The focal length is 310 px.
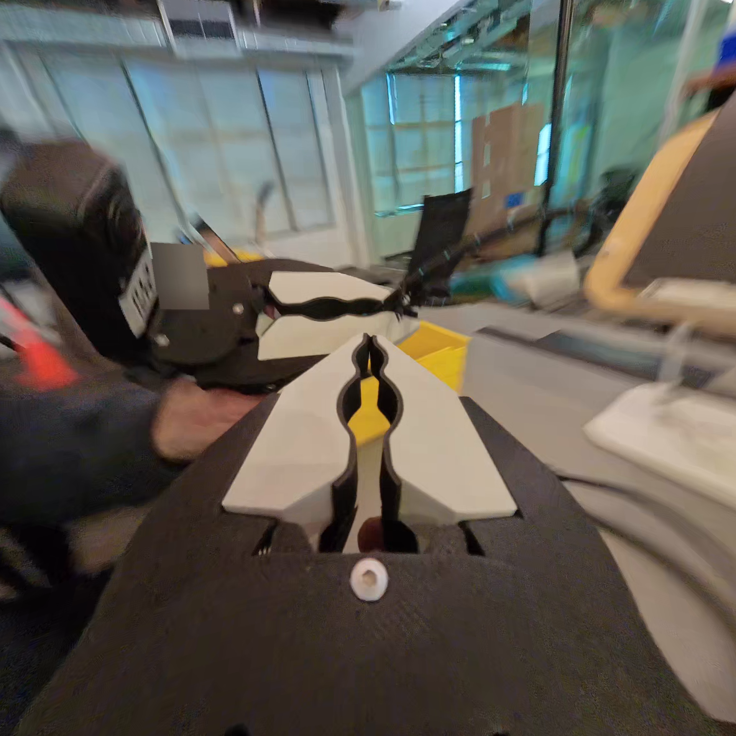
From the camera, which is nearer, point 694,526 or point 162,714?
point 162,714

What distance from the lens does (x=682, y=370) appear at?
0.483m

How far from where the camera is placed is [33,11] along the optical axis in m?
2.660

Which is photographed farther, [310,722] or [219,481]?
[219,481]

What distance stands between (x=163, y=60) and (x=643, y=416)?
18.451 ft

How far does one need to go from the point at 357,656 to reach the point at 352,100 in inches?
237.41

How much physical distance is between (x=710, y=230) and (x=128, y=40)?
4845 millimetres

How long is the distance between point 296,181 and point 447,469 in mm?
5685

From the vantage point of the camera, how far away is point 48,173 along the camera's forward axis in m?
0.101

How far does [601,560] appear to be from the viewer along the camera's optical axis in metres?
0.056

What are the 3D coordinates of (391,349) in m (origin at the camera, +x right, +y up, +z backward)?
(0.009, 0.007, -0.119)

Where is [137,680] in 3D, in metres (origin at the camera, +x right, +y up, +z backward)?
(-0.030, -0.040, -0.040)

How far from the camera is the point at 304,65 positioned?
4.187 meters

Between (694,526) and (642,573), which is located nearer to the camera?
(642,573)

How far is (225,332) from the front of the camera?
0.549 feet

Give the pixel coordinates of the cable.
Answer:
(447, 259)

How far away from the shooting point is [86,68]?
338.0 cm

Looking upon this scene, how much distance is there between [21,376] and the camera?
111.72 inches

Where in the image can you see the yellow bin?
(438, 350)
